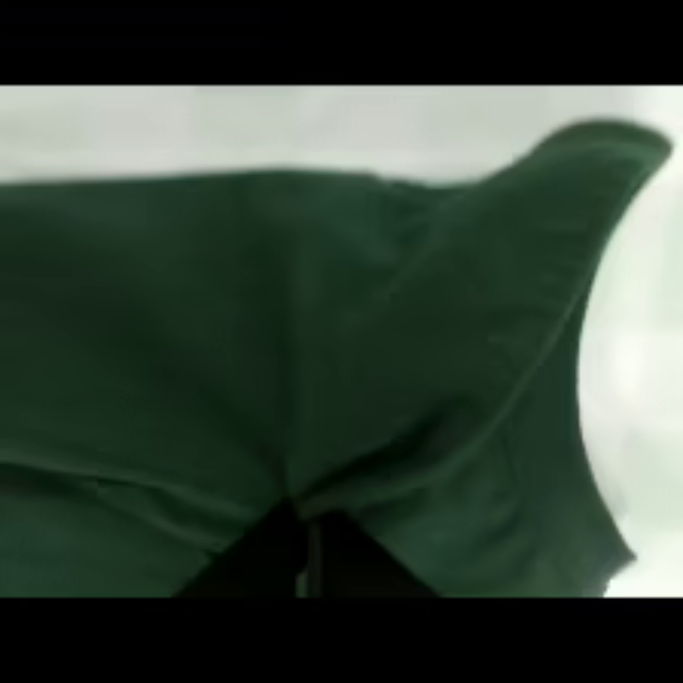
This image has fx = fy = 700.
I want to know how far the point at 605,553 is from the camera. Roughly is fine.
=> That's 27 cm.
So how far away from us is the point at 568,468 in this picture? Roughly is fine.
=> Roughly 26 cm from the viewpoint.
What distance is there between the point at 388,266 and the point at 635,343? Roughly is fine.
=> 9 cm or so.
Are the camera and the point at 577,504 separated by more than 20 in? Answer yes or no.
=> no
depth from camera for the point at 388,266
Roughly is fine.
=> 25 cm.
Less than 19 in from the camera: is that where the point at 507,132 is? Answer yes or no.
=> yes
